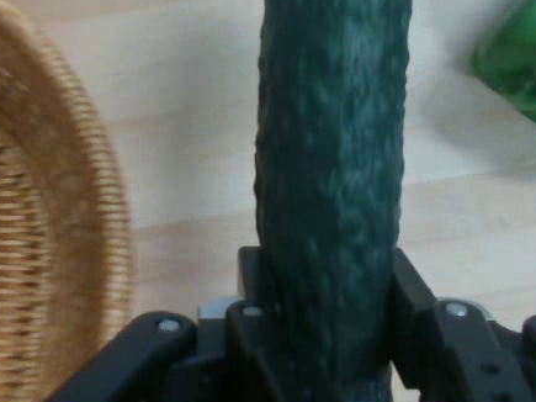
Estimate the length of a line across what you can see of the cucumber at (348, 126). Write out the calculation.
Real size: about 3.0 cm
Endpoints: (259, 121), (401, 130)
Size in pixels = sqrt((401 - 259)^2 + (130 - 121)^2) = 142 px
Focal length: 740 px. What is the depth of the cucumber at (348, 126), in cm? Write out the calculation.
Distance from the camera = focal length * real size / size in pixels = 740 * 3.0 / 142 = 15.6 cm
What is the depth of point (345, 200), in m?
0.151
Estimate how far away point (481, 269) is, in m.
0.305
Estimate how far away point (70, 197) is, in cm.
30.6
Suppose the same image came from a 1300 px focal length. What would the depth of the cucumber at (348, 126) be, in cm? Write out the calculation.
Distance from the camera = focal length * real size / size in pixels = 1300 * 3.0 / 142 = 27.5 cm
